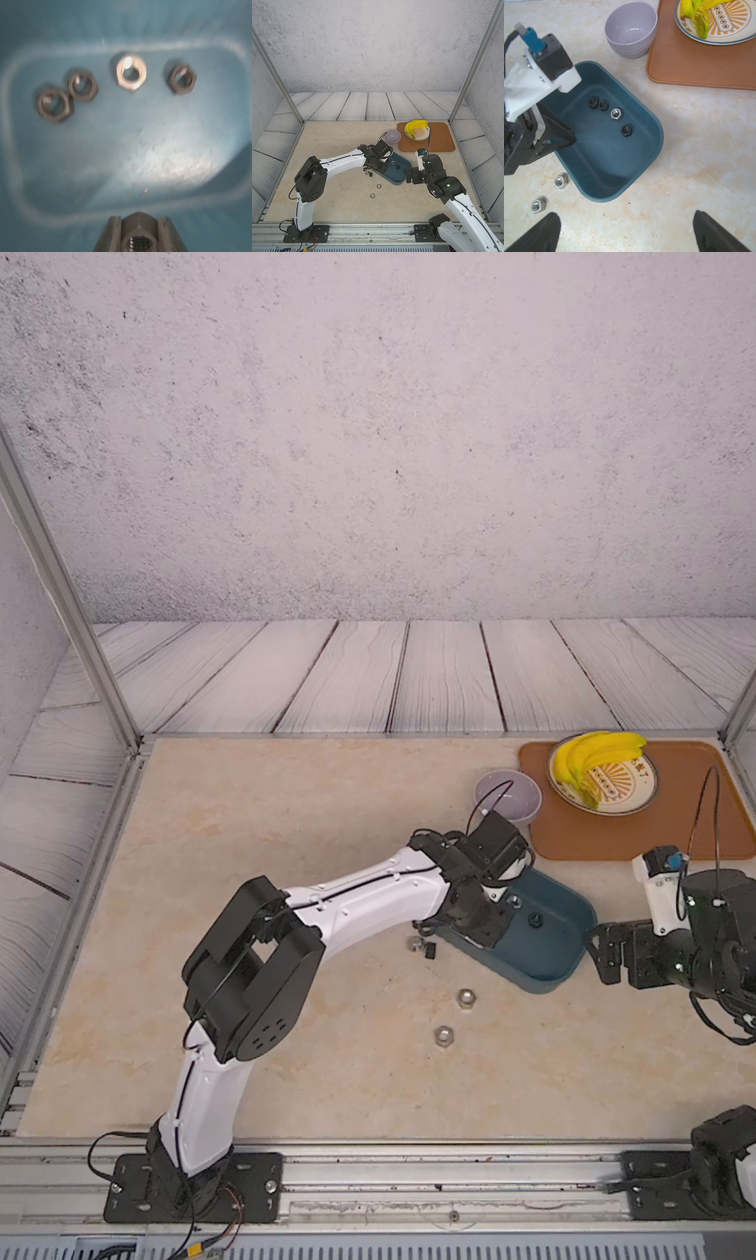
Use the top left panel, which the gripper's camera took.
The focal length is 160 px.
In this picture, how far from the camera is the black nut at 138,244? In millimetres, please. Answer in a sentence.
Looking through the camera, the black nut at 138,244 is about 91 millimetres away.
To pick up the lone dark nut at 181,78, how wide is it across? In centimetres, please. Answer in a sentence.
For the lone dark nut at 181,78, the width is 2.2 centimetres.
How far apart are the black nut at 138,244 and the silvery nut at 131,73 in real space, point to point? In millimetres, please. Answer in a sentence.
From the black nut at 138,244 to the silvery nut at 131,73 it is 110 millimetres.
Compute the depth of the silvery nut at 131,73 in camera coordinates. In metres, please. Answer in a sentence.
Seen from the camera, the silvery nut at 131,73 lies at a depth of 0.134 metres.
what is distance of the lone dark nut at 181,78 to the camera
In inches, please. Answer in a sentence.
The lone dark nut at 181,78 is at a depth of 5.4 inches.
